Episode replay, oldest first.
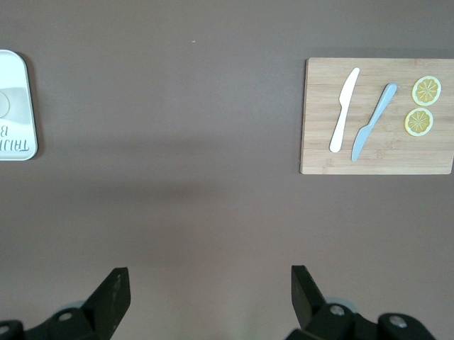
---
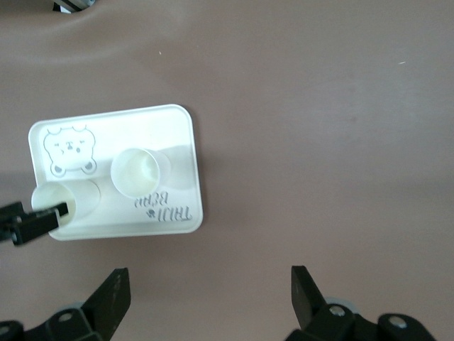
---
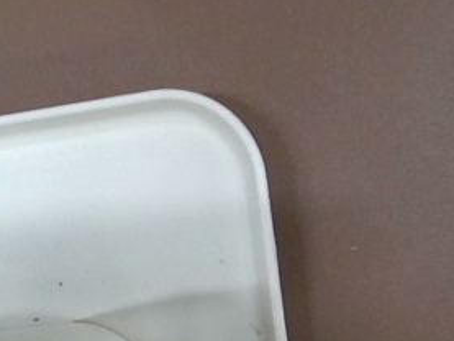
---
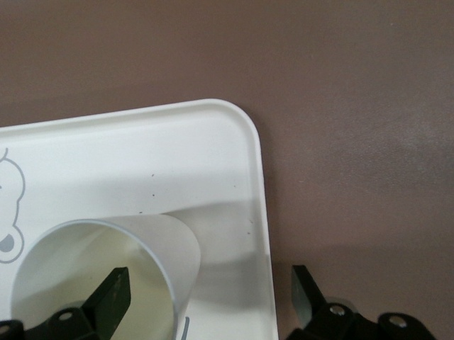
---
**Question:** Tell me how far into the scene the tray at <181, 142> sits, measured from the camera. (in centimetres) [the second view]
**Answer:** 47.1 cm

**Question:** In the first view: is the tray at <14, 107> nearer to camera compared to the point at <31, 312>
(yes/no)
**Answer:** yes

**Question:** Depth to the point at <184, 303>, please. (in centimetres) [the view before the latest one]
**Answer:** 21.8 cm

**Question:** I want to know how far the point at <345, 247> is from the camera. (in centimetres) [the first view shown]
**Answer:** 64.0 cm

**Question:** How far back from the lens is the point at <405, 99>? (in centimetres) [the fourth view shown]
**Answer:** 17.6 cm

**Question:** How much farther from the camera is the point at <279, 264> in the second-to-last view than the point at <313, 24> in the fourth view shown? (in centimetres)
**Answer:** 3.1 cm

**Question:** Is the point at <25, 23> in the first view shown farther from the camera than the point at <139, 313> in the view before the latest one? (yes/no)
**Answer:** yes

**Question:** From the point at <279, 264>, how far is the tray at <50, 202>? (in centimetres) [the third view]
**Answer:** 8.5 cm

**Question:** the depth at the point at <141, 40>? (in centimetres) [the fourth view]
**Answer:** 20.1 cm

